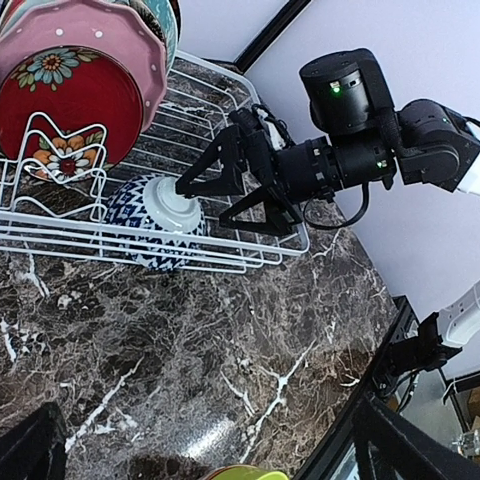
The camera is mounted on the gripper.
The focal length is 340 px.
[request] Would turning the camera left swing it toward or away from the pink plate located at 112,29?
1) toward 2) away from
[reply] 1
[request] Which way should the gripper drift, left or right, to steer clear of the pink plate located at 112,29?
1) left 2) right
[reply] 2
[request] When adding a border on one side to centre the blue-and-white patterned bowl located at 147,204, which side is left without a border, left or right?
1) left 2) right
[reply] 2
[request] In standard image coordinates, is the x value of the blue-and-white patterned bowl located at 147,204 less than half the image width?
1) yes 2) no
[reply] 1
